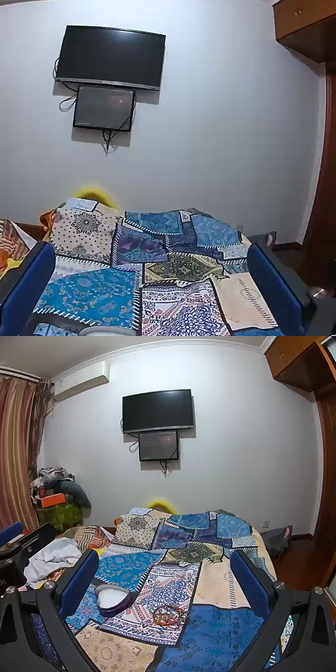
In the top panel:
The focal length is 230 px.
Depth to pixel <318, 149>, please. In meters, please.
2.009 m
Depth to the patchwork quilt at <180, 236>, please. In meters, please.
0.902 m
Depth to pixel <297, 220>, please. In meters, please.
2.111 m
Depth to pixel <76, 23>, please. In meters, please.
1.391 m
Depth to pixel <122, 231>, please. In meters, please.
0.806 m
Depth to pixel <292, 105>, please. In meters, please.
1.907 m
